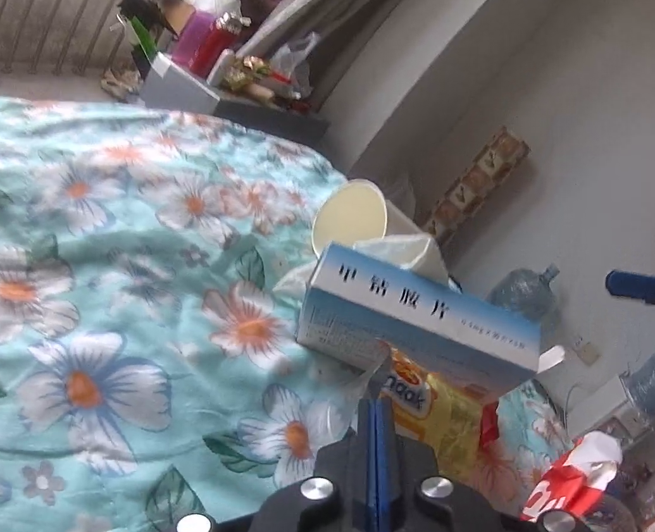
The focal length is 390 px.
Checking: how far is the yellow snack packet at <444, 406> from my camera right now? Around 146 millimetres
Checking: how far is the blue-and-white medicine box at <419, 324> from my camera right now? Around 191 millimetres
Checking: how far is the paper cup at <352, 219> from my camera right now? Around 306 millimetres
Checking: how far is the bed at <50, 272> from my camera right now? Around 169 millimetres
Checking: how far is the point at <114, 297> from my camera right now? Around 181 millimetres
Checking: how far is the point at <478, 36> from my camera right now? Around 1318 millimetres
